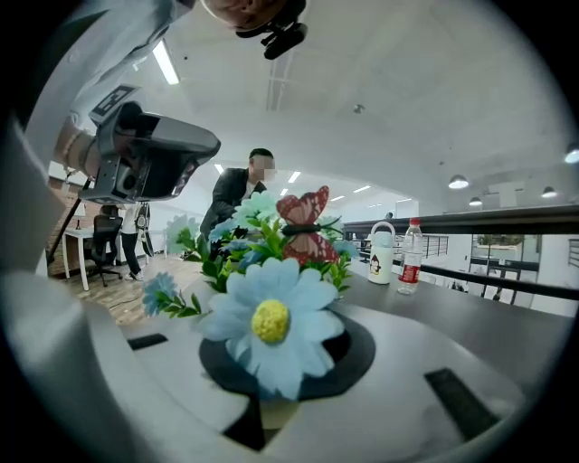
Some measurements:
Input: As seen in the photo, which lies farther from the camera: the spot at (374,166) or the spot at (321,107)? Use a full sentence.
Output: Looking at the spot at (374,166) and the spot at (321,107), the one further back is the spot at (374,166).
Input: Is the spot at (281,112) less than 1 meter from the camera? Return a boolean.
Output: False
Input: Relative to the camera, is the spot at (365,137) farther off than the spot at (374,296)? Return a boolean.
Output: True
Input: Of the spot at (362,279) and the spot at (355,121), which has the smaller depth? Use a full sentence.
Output: The nearer to the camera, of the spot at (362,279) and the spot at (355,121), is the spot at (362,279).
Input: Measure the spot at (365,137) to the spot at (281,112), straight line. Use a full sentence.
Output: Going straight from the spot at (365,137) to the spot at (281,112) covers 2.04 meters.
